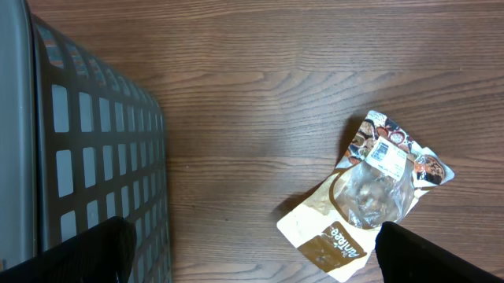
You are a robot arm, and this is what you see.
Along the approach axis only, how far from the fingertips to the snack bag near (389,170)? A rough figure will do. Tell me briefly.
Close to 20 centimeters.
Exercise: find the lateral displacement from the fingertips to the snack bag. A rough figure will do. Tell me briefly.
Something like 17 centimeters right.
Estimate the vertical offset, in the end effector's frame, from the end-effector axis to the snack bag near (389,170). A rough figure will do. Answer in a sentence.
Move the gripper 10 centimeters down.
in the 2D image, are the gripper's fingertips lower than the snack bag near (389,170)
Yes.
